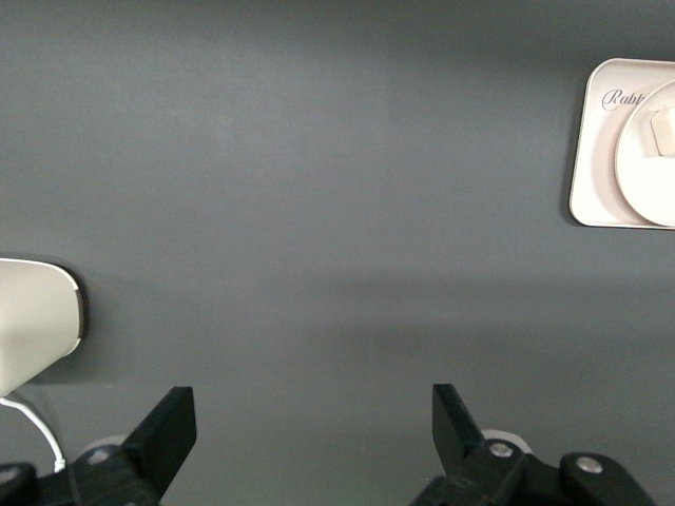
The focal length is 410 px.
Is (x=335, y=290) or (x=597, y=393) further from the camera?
(x=597, y=393)

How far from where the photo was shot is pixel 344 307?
58.9cm

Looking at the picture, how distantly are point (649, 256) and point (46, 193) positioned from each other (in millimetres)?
852

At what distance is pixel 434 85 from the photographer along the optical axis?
537 mm

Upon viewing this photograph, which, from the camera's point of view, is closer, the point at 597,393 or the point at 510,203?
the point at 510,203

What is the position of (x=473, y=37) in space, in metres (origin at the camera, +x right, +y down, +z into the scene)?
(0.172, -0.287, 0.528)

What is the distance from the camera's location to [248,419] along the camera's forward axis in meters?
0.614

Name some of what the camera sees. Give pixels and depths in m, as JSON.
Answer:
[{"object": "tray", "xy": [590, 159], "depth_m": 0.566}]

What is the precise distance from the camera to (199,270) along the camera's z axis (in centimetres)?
56.7

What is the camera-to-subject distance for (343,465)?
25.12 inches

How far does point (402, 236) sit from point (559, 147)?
250mm

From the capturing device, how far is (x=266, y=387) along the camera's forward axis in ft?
1.988

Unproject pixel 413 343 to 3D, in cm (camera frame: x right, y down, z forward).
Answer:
(10.8, 12.7, 60.5)

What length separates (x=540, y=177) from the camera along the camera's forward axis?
56.8 cm

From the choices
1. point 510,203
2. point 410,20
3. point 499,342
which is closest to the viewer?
point 410,20

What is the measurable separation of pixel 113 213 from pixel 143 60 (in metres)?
0.201

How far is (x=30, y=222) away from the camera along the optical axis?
0.541 metres

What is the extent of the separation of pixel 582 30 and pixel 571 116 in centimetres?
10.9
